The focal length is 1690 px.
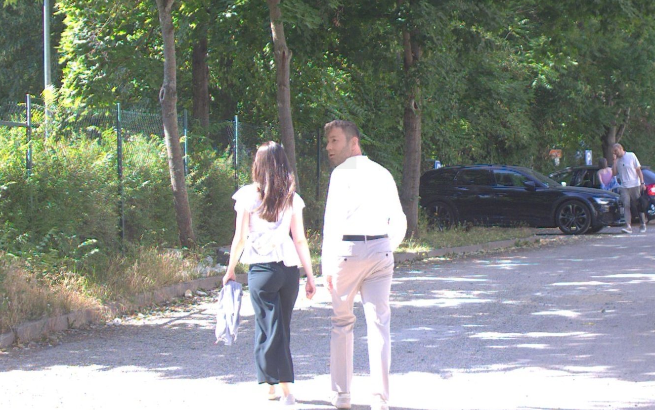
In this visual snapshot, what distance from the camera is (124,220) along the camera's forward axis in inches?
776

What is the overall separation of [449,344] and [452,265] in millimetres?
9857

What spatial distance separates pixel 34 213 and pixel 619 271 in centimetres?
818

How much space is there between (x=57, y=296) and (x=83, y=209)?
327 centimetres

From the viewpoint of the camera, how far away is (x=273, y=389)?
1017 cm

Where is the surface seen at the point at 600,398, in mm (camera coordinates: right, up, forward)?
(1757, -1238, 10907)

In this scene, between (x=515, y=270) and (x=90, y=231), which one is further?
(x=515, y=270)

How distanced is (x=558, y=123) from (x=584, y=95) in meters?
1.30

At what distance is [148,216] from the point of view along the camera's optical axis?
68.5 ft

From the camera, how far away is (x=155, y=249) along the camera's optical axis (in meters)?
19.2

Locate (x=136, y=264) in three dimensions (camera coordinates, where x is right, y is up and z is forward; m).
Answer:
(-2.01, -0.62, 17.84)

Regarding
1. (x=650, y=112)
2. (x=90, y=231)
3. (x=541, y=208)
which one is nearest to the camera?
(x=90, y=231)

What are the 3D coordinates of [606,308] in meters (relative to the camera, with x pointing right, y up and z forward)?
(2.75, -1.02, 16.70)

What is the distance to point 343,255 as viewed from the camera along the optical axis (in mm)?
10019

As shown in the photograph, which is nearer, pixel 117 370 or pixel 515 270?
pixel 117 370

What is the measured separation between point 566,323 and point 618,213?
19813 millimetres

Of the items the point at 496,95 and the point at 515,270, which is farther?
the point at 496,95

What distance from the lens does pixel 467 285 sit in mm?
19814

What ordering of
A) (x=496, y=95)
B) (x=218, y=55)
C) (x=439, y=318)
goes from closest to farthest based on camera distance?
(x=439, y=318) → (x=218, y=55) → (x=496, y=95)

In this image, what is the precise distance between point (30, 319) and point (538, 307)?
5.28 meters

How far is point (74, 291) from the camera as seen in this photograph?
50.8 feet

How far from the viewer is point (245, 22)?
83.3 ft

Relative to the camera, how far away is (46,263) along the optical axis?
1547cm
